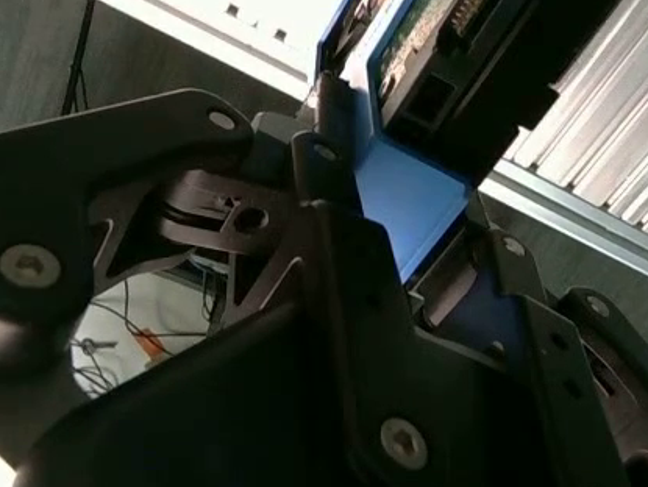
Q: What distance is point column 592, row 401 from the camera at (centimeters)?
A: 8.9
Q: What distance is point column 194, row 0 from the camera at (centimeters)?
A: 45.0
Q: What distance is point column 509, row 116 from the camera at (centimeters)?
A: 11.9
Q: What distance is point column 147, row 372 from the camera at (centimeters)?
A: 6.9
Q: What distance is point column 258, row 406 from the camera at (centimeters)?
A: 7.0
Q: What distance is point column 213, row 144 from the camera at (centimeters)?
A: 10.2
